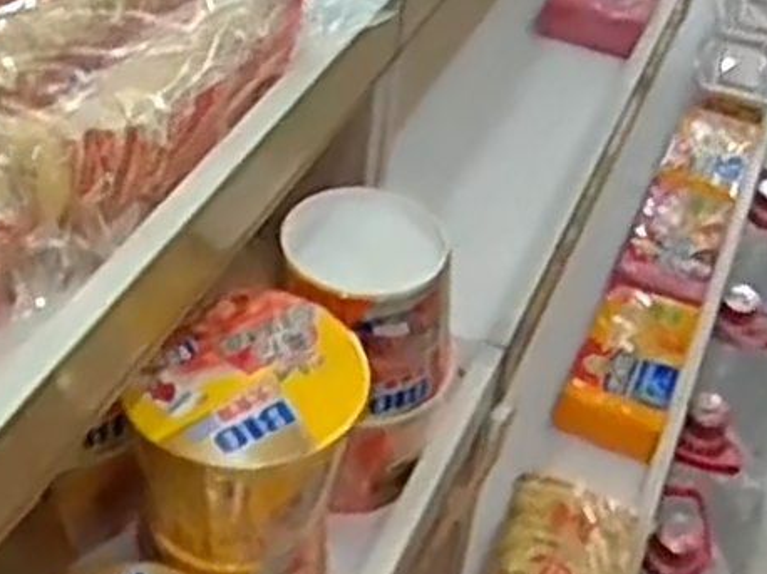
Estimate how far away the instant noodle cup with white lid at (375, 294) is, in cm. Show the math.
Opposite edges: (367, 187), (367, 419)
Actual span ~ 16.2 cm
Span in pixels = 419 - 187 = 232 px
Focal length ~ 1290 px
Distance from the camera = focal length * actual span / span in pixels = 1290 * 16.2 / 232 = 90.1 cm
